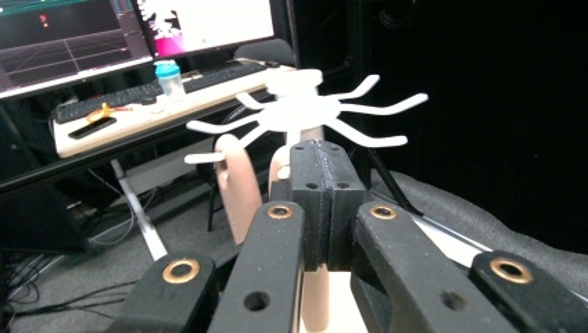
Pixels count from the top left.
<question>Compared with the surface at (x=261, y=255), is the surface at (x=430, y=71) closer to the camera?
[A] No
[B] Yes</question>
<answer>A</answer>
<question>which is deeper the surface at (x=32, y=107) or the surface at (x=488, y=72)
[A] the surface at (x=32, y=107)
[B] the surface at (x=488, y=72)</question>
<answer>A</answer>
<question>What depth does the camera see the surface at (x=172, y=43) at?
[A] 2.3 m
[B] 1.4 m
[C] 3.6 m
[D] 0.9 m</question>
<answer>B</answer>
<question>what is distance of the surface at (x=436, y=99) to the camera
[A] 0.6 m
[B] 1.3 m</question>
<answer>B</answer>
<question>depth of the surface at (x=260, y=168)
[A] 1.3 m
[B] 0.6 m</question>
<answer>A</answer>
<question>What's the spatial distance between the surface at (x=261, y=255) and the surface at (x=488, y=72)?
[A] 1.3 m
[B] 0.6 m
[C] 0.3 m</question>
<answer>A</answer>
